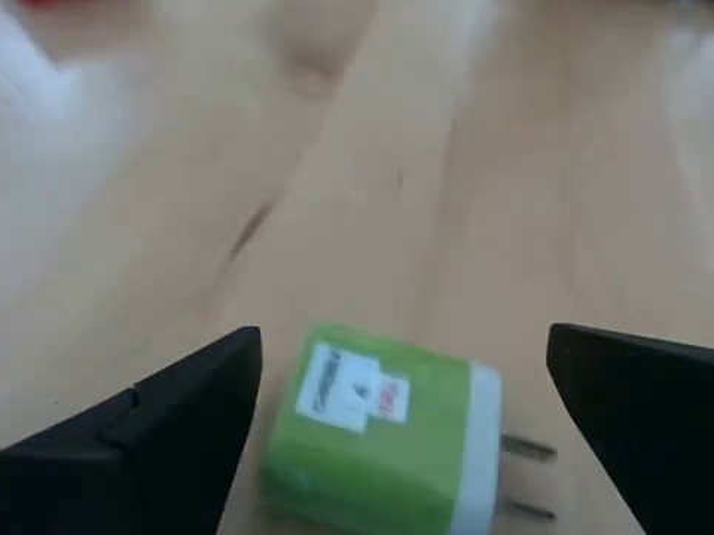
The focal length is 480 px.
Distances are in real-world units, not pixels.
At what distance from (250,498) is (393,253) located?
0.076 metres

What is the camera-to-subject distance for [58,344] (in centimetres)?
11.5

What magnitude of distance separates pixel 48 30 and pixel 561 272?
0.208 metres

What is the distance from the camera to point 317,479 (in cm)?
7.8

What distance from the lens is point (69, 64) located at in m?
0.176

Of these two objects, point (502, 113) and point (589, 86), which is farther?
point (589, 86)

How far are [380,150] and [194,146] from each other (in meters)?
0.063

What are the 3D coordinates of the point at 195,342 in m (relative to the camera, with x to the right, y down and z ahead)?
(-0.040, 0.019, 0.120)

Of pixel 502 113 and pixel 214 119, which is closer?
pixel 214 119

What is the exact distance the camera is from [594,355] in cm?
8.9

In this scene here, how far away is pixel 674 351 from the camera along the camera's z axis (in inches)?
3.10

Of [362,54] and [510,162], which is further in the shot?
[362,54]

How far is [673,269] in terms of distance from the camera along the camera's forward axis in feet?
0.520

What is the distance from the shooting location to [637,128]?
0.206 m

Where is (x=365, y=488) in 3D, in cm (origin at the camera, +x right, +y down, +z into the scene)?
(0.1, 3.5, 7.7)

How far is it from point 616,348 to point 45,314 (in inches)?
4.97

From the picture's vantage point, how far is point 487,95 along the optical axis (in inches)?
8.01

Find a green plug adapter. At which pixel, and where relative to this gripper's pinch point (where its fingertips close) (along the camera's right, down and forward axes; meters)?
(380,431), offset (-0.009, 0.009, -0.028)
